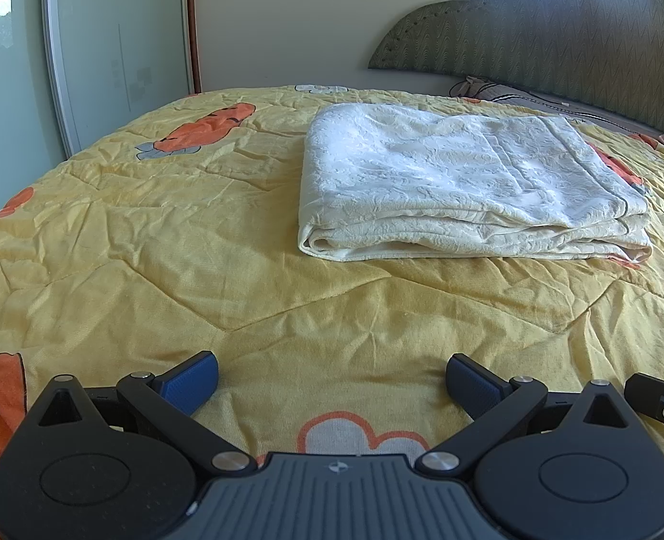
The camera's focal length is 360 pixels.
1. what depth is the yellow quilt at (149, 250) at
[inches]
8.2
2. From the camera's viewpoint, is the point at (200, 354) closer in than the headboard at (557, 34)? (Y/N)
Y
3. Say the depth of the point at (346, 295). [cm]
18.2
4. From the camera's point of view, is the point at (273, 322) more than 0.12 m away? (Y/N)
Y
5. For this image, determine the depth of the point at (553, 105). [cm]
97.1
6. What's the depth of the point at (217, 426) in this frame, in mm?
122
